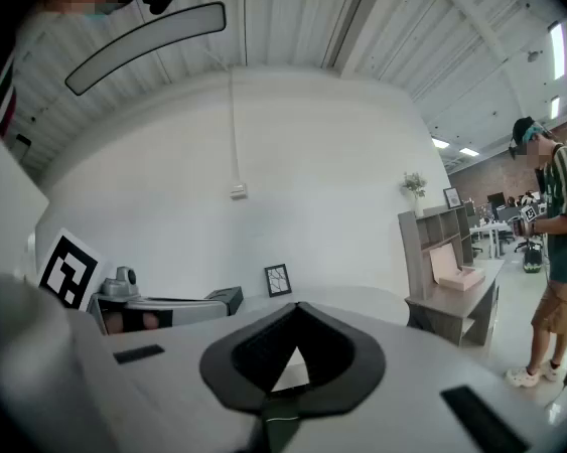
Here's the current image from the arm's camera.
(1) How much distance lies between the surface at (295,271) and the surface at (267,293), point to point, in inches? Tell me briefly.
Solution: ~7.4 inches
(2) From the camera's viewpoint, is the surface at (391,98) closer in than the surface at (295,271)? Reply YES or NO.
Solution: NO
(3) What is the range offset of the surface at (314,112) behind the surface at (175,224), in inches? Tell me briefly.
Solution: Estimated 7.0 inches.
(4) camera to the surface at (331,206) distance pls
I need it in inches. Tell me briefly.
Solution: About 33.4 inches from the camera.
